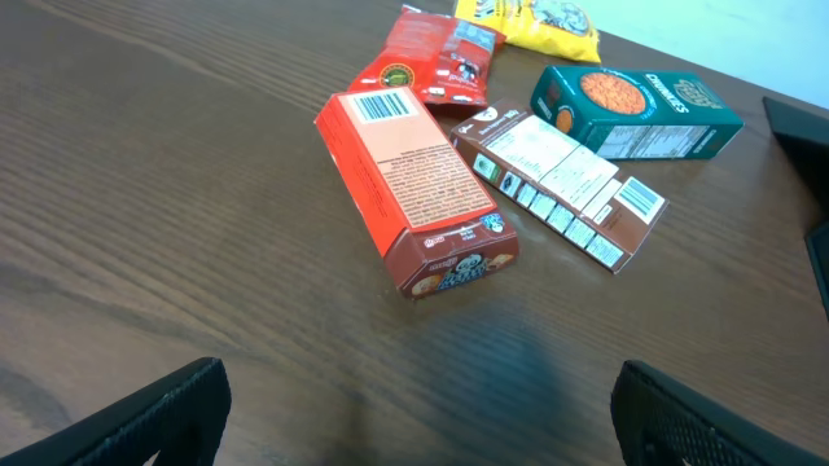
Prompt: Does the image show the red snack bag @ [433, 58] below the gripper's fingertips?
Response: No.

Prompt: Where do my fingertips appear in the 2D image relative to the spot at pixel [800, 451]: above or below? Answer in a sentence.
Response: In the 2D image, the fingertips are above the spot at pixel [800, 451].

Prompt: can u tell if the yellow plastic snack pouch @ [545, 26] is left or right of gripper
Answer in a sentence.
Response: The yellow plastic snack pouch @ [545, 26] is positioned to the gripper's right.

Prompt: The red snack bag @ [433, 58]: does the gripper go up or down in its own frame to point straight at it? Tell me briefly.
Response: Move up.

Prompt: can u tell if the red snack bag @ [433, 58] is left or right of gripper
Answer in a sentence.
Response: The red snack bag @ [433, 58] is positioned to the gripper's right.

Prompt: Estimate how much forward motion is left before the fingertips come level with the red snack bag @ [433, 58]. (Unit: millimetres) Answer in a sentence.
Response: Projected onto the approach axis, the distance from the fingertips to the red snack bag @ [433, 58] comes to 309mm.

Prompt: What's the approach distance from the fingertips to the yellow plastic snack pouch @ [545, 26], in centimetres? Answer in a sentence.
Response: Projected onto the approach axis, the distance from the fingertips to the yellow plastic snack pouch @ [545, 26] comes to 41.2cm.

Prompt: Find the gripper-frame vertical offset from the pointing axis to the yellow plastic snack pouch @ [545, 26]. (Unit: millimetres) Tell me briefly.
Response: Shift 74mm up.

